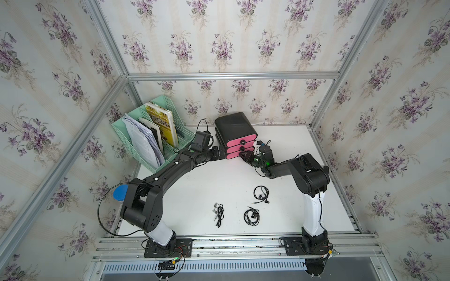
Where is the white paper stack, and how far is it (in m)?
(140, 136), 0.851 m
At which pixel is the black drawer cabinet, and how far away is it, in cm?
(229, 127), 99.8 cm
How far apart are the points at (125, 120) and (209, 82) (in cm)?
50.1
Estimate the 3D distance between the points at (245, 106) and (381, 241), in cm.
96.5
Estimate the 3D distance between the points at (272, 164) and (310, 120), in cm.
61.0
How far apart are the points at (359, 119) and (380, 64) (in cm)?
25.0
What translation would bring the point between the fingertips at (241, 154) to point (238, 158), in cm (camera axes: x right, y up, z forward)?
-1.3, -2.7, 1.2
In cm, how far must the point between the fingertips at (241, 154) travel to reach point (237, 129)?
15.8
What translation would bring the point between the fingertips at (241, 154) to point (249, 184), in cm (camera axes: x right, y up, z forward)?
3.7, -15.6, -8.9
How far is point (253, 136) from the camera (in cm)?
95.5
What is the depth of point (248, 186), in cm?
93.9
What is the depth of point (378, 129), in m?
0.77
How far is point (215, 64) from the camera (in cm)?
94.8
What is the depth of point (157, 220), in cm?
47.9
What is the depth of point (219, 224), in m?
0.80
